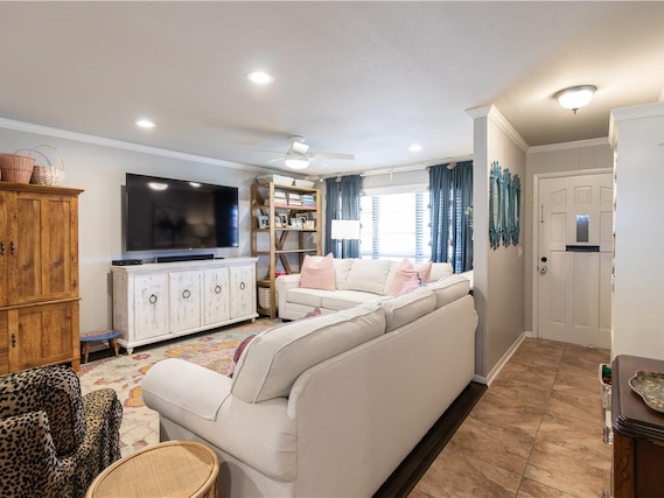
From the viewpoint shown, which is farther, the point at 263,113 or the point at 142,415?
the point at 263,113

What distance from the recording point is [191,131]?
3645 millimetres

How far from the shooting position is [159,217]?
428 centimetres

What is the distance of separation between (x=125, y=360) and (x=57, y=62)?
110 inches

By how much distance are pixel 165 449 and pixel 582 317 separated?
4.62m

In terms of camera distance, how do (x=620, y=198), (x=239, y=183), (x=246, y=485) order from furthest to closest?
(x=239, y=183), (x=620, y=198), (x=246, y=485)

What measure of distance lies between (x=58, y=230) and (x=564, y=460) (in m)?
4.33

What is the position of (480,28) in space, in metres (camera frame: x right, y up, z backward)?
(0.78, 1.15, -1.83)

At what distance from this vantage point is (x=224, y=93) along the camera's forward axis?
8.77ft

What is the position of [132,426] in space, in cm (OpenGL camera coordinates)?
(-136, -121, -237)

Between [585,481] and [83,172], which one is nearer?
[585,481]

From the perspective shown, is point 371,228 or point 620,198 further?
point 371,228

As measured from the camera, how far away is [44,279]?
3.17 m

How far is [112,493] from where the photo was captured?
44.0 inches

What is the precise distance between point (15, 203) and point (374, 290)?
153 inches

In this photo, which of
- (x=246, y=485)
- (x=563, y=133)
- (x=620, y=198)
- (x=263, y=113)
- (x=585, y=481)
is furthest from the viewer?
(x=563, y=133)

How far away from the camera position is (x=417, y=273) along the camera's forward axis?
4.33 meters

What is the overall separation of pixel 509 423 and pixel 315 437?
178 centimetres

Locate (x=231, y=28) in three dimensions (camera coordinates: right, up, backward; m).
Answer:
(-0.53, 1.16, -1.82)

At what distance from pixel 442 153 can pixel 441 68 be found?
8.57ft

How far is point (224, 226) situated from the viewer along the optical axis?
5.04m

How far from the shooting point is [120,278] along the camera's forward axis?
3.88 metres

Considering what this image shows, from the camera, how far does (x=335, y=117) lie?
10.6 ft
